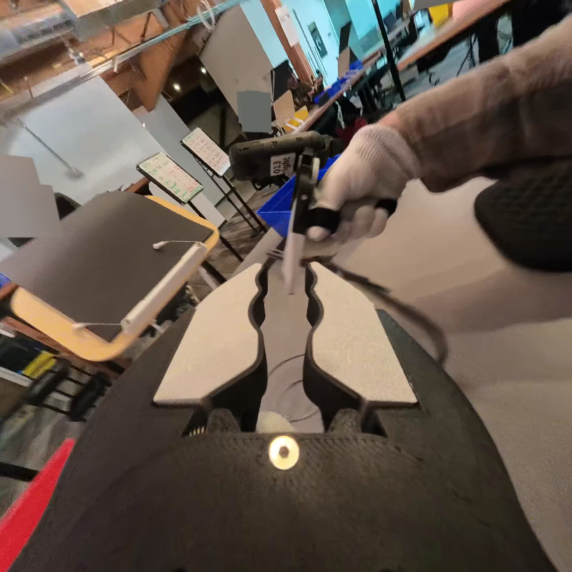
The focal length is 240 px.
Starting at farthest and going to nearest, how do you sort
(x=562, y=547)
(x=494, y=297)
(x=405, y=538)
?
(x=494, y=297) → (x=562, y=547) → (x=405, y=538)

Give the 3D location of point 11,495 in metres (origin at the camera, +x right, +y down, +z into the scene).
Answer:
(-2.779, 2.112, 2.423)

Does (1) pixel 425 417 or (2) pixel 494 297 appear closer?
(1) pixel 425 417

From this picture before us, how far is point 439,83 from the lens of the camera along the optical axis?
308.3 cm

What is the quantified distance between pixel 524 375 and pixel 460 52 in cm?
502.1

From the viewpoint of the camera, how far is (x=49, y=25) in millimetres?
2233

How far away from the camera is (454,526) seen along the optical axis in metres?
0.040

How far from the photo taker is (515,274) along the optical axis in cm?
26.3

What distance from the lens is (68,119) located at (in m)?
3.494

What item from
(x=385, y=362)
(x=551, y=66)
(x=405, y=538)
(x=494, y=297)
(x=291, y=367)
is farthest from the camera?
(x=291, y=367)

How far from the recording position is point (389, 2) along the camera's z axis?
4.555 m

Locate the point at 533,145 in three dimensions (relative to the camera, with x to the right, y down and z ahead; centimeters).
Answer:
(23.1, -13.1, 22.5)

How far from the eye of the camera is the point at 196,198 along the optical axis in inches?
186.34

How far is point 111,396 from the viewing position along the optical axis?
63 millimetres

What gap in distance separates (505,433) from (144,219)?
2.125 feet

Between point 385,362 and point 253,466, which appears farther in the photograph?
point 385,362

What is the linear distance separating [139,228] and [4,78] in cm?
424.0

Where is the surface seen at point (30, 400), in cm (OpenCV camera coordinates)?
(-166.0, 74.1, 155.7)

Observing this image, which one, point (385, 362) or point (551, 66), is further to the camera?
point (551, 66)

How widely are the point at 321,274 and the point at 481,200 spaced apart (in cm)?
35.9

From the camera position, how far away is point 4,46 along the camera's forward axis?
2084 mm

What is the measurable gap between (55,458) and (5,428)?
614.8cm

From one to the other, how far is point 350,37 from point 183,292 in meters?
6.168
